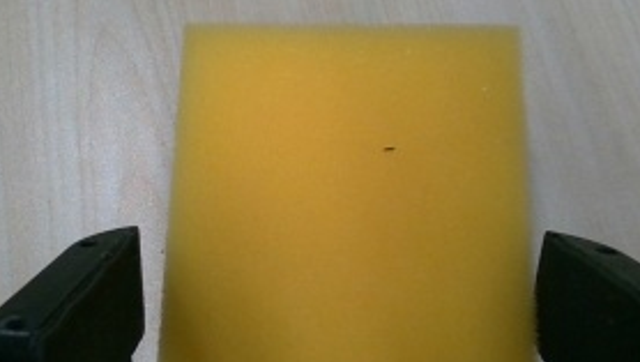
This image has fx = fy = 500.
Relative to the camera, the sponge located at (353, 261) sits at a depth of 9.3cm.
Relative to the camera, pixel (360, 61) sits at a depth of 10.4cm.
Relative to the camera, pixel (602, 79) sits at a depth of 14.0cm.
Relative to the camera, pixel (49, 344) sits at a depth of 6.0cm.
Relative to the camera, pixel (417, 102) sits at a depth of 10.2cm.
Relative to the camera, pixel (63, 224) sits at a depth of 12.8cm.
